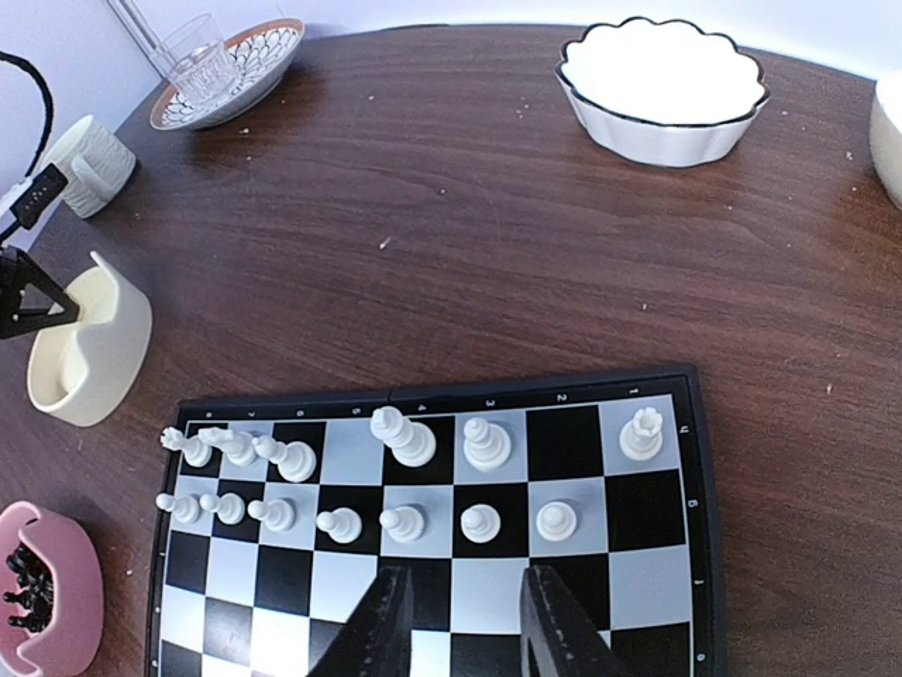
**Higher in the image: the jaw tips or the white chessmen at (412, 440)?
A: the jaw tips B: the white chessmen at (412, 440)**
B

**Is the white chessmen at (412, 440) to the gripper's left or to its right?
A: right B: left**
B

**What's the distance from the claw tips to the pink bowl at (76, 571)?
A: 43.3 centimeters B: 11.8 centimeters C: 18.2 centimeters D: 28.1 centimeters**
D

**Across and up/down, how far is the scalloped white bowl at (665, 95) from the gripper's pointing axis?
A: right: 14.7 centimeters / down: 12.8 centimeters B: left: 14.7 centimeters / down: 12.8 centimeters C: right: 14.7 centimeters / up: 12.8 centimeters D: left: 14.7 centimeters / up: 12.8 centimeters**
C

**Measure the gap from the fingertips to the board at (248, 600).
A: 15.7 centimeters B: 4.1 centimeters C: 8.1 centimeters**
A

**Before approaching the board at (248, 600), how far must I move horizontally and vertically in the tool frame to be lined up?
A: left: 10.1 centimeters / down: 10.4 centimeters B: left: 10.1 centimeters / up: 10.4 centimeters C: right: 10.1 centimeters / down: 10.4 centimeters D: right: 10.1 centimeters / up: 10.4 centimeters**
A

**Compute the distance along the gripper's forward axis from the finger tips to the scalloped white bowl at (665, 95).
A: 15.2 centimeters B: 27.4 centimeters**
B

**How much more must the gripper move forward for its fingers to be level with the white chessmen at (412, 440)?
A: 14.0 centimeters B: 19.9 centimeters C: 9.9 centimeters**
C

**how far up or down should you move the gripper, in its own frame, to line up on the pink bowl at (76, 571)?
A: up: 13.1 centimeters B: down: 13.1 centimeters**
B

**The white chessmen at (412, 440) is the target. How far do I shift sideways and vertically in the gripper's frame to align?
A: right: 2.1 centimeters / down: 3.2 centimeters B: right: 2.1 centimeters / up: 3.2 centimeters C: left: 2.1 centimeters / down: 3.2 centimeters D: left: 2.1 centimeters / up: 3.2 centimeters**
C

